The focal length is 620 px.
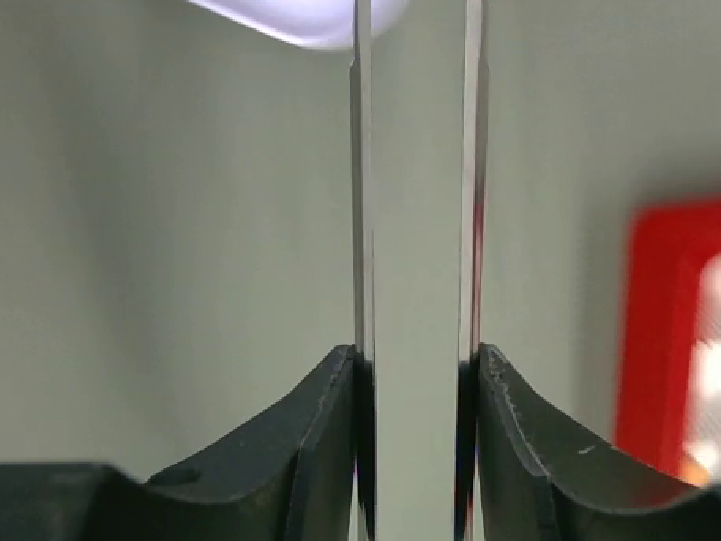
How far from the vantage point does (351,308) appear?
0.972ft

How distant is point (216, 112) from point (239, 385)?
0.130 meters

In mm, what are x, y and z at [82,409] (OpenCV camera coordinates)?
(-131, 66, 301)

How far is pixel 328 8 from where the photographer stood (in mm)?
242

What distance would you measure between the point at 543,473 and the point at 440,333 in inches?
9.25

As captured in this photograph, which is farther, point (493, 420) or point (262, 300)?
point (262, 300)

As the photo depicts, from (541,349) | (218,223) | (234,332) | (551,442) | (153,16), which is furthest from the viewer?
(541,349)

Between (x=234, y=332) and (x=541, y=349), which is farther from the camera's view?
(x=541, y=349)

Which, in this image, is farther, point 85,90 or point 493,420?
point 85,90

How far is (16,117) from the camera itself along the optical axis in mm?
250

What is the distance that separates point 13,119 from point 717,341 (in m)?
0.331

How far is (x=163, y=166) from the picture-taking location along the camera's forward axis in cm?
26.2

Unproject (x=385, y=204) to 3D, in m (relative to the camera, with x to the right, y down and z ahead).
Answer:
(0.012, -0.030, 0.278)

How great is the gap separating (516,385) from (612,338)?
0.766 ft

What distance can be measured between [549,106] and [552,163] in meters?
0.026

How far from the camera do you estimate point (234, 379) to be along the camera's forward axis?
30.3cm

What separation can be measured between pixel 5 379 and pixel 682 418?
1.017ft

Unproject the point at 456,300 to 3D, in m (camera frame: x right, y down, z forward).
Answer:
(0.047, 0.015, 0.300)

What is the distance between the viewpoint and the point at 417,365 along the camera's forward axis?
31.2 centimetres

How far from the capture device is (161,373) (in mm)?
298

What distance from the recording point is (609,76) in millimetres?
268

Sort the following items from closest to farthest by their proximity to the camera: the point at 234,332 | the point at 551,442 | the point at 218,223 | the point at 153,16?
the point at 551,442
the point at 153,16
the point at 218,223
the point at 234,332

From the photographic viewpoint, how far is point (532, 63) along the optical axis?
0.262 m
